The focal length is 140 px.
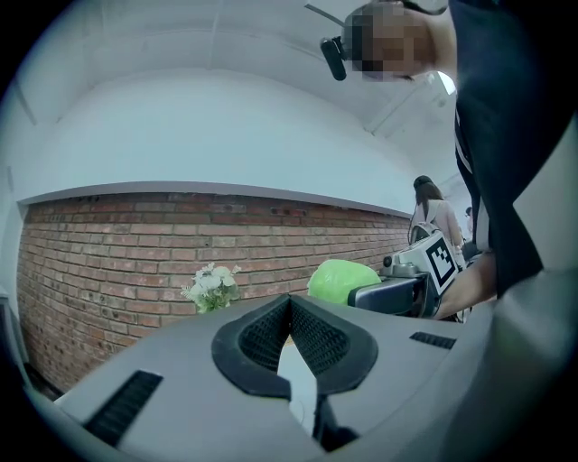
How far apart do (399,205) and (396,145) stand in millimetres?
2265

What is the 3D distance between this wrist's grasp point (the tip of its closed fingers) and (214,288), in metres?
0.391

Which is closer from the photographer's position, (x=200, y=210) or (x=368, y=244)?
(x=200, y=210)

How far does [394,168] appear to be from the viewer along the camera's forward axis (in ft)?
4.975

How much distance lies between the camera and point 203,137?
1.853 ft

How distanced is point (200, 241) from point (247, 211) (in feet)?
0.914

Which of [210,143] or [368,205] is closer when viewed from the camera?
[210,143]

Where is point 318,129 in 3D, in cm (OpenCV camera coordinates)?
(24.6, -86.1, 100.8)

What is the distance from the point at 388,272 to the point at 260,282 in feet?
1.793

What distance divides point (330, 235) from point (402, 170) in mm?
1952

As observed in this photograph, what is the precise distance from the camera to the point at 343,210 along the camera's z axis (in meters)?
0.979

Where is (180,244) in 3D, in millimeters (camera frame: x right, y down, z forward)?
(-497, 69, 519)

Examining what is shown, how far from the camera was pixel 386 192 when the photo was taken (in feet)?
3.670

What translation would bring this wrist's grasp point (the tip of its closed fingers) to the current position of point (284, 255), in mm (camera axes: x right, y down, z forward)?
(-38, 85, 582)

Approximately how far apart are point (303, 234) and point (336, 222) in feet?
0.928

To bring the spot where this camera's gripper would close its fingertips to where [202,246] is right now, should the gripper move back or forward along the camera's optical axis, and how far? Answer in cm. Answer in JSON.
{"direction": "forward", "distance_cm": 44.7}

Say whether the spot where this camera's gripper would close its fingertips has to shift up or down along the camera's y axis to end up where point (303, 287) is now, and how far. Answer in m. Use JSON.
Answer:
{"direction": "down", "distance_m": 0.253}

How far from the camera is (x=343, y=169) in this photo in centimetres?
92.8

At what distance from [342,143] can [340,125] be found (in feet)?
1.321

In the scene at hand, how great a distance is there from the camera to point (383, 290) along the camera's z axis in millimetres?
117

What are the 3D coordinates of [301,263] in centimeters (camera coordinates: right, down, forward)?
(6.1, 18.3, 71.6)

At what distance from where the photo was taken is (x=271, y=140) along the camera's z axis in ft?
2.414

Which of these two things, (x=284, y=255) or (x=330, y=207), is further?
(x=330, y=207)

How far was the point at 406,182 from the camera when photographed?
5.148 feet

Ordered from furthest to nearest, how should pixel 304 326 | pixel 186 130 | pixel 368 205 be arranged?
pixel 368 205 → pixel 186 130 → pixel 304 326

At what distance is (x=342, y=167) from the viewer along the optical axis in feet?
3.049

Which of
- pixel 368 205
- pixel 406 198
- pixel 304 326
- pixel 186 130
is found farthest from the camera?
pixel 406 198
